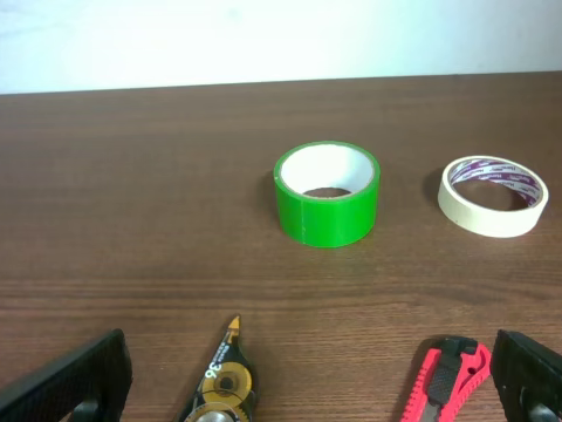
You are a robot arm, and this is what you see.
How much distance lies between the yellow correction tape dispenser located at (224, 381) and the white tape roll located at (493, 196), point to point? Answer in a sentence. The straight-line distance between the yellow correction tape dispenser located at (224, 381) and the white tape roll located at (493, 196) is 29.1 cm.
Measure the straight-line distance from point (28, 294) to the red box cutter located at (444, 381). Answer in a sentence. The Euclidean distance from point (28, 294) to the red box cutter located at (444, 381) measures 31.0 cm.
Which one is more distant from the lens: the red box cutter located at (444, 381) or the white tape roll located at (493, 196)? Answer in a sentence. Comparing the red box cutter located at (444, 381) with the white tape roll located at (493, 196), the object at greater depth is the white tape roll.
depth from camera for point (189, 386)
Tell me briefly. Point (189, 386) appears at a camera distance of 24.2 cm.
Check whether the yellow correction tape dispenser located at (224, 381) lies at a greater depth than point (28, 294). Answer yes or no. No
Depth comparison between point (495, 117) and point (95, 397): which is farther? Answer in a sentence. In this photo, of point (495, 117) and point (95, 397), the more distant one is point (495, 117).
does point (157, 113) sit closer to the lens than point (487, 273) does
Answer yes or no. No
